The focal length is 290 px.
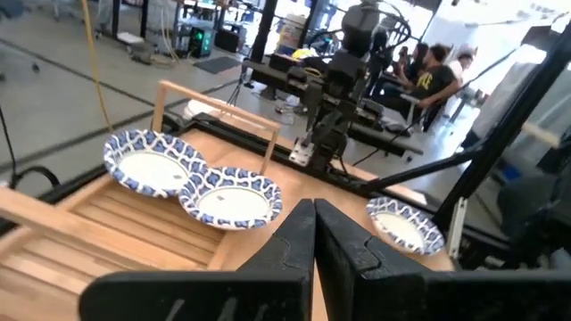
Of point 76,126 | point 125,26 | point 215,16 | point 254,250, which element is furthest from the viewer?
point 215,16

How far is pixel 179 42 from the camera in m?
4.251

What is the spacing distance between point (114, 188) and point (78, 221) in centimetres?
29.9

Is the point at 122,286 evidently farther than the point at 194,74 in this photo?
No

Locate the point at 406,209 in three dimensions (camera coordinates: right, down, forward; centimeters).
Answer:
(29.6, 11.6, 71.9)

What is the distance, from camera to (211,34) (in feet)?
15.090

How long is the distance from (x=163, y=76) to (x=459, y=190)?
11.287ft

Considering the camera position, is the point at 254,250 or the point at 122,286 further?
the point at 254,250

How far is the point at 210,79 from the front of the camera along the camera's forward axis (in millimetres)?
3820

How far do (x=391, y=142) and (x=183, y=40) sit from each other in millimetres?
4143

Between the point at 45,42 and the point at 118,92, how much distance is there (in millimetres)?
1304

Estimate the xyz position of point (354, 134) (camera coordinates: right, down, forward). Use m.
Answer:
(0.252, -0.112, 1.094)

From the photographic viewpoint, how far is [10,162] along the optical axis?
1.581 metres

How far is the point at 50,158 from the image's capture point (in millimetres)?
1714

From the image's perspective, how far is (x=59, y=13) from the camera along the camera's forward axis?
3.992 meters

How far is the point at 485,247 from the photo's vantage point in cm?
74.4

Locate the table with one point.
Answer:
[343, 194]

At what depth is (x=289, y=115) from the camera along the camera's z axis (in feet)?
11.479
